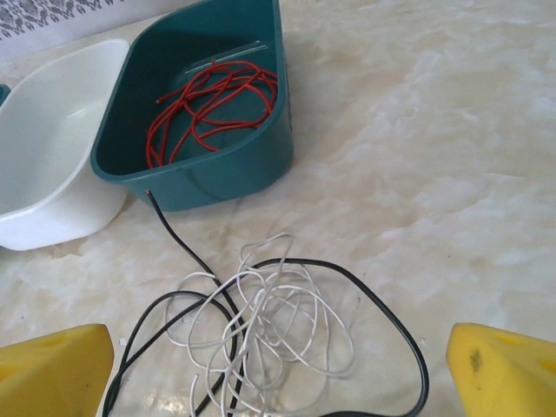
**How much lateral travel brings the tool tip in line with the teal bin at (221, 30), in centimeters? No need to be exact. Reply in plain English.**
6 cm to the left to line up with the teal bin at (221, 30).

**Distance from the jaw tips to the teal bin at (221, 30) along the approach axis, in centimeters? No need to be exact. Tell me briefly.**
Around 37 cm to go.

**In the wrist image, what vertical offset does the teal bin at (221, 30) have from the end effector's pointing axis, in centimeters? No need to be exact. Answer in a sentence.**
You need 9 cm up.

